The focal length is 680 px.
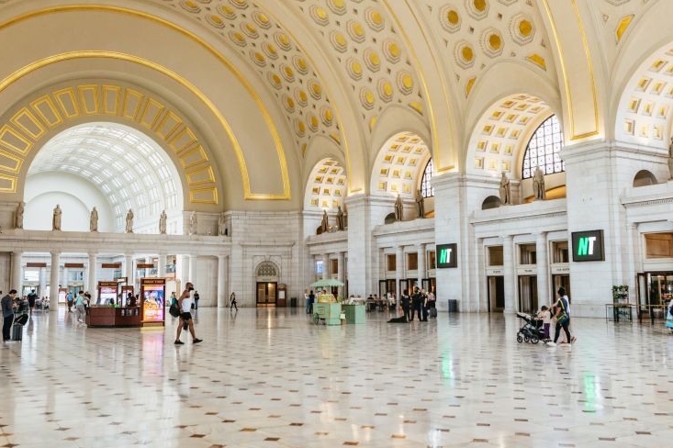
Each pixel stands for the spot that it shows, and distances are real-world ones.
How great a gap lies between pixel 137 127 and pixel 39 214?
20.7 m

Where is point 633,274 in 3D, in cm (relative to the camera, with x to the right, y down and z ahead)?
(995, 167, 2310)

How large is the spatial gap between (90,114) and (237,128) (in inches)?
328

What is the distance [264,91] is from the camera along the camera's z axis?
39.6 meters

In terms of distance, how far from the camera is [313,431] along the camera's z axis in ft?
20.8

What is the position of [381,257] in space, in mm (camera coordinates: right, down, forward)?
(2381, 1768, 36286)

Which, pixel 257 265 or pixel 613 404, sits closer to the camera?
pixel 613 404

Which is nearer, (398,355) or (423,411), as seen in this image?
(423,411)

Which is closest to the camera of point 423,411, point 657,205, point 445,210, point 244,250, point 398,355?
point 423,411

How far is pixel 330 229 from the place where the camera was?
41590 mm

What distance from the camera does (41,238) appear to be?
117 feet

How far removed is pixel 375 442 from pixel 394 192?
31299mm

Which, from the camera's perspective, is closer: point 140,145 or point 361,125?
point 361,125

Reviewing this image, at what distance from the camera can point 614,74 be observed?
23188mm

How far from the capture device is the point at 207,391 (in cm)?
855

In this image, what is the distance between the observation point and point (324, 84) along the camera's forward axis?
35.1 metres

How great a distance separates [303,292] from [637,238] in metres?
22.0

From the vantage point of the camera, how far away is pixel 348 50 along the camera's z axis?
3299 centimetres

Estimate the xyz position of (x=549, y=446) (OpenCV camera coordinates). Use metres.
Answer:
(1.75, 1.82, 5.68)

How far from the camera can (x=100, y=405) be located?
7604mm

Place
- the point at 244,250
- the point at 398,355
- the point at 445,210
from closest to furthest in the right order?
the point at 398,355
the point at 445,210
the point at 244,250

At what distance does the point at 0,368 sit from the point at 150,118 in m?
31.0

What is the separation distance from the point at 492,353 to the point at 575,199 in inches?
533
